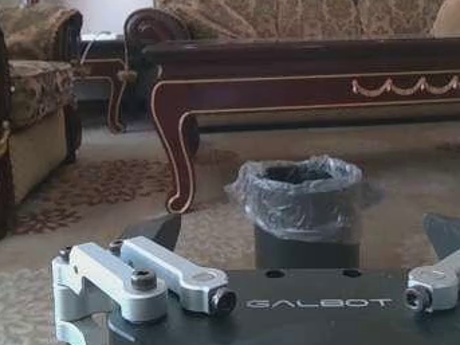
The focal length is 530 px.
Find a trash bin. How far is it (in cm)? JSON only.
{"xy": [303, 206], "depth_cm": 97.9}
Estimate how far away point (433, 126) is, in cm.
286.3
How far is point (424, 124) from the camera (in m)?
2.958
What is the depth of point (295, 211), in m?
0.982
